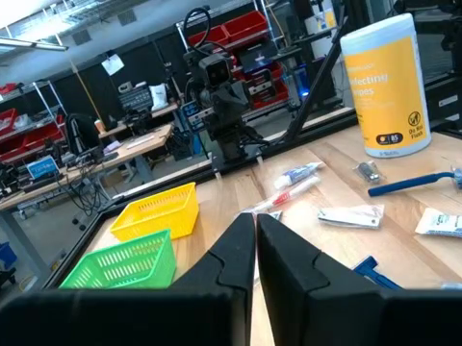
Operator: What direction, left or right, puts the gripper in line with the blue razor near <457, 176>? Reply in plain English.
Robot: The lateral correction needed for the blue razor near <457, 176> is to the right.
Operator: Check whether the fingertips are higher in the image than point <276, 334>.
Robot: Yes.
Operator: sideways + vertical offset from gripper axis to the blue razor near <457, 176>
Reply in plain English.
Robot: In the gripper's frame, pointing the fingers straight at the blue razor near <457, 176> calls for a shift of 27.5 cm right and 7.6 cm down.
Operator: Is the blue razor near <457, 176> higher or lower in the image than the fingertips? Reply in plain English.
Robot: In the image, the blue razor near <457, 176> appears higher than the fingertips.
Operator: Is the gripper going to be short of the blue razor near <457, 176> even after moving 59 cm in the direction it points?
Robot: no
